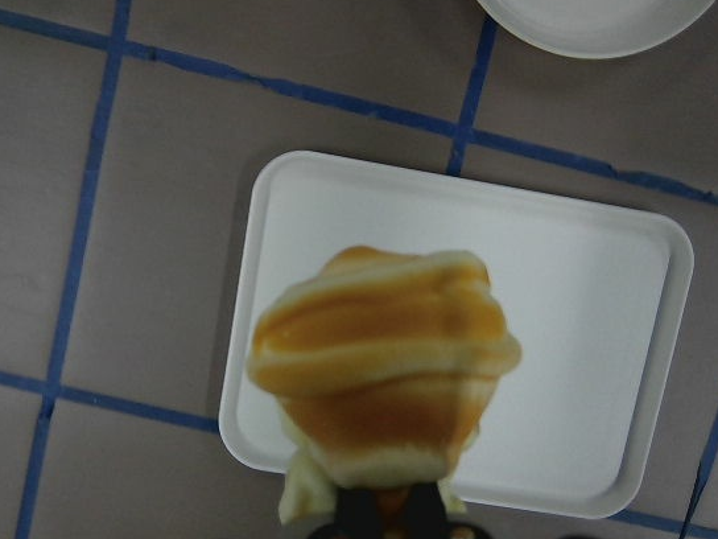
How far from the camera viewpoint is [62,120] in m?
0.399

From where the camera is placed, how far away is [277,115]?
1.336 ft

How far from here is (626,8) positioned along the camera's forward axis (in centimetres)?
40.6

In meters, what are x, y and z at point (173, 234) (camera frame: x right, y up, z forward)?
(-0.126, 0.024, 0.413)

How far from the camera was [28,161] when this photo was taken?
0.401m

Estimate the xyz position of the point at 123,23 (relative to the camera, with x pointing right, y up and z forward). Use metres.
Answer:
(-0.153, 0.160, 0.393)

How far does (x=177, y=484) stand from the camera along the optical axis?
1.432 feet

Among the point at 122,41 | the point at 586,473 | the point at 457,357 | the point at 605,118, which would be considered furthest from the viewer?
the point at 586,473

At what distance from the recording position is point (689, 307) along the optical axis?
0.443 metres

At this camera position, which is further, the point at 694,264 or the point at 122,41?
the point at 694,264

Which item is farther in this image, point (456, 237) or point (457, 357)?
point (456, 237)

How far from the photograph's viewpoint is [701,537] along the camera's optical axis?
1.532 feet

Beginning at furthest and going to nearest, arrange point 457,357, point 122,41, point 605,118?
point 605,118 > point 122,41 > point 457,357

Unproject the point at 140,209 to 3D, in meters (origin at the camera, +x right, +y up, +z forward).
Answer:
(-0.148, 0.041, 0.410)

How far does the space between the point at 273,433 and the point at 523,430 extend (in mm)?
178

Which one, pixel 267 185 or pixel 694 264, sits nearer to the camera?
pixel 267 185

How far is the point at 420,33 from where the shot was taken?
0.406 m

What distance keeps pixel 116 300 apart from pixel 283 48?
0.204 meters

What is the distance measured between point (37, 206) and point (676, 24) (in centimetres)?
43.6

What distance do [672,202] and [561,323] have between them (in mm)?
112

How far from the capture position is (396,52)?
406 millimetres

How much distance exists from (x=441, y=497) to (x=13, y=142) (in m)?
0.386

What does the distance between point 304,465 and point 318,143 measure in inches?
12.17
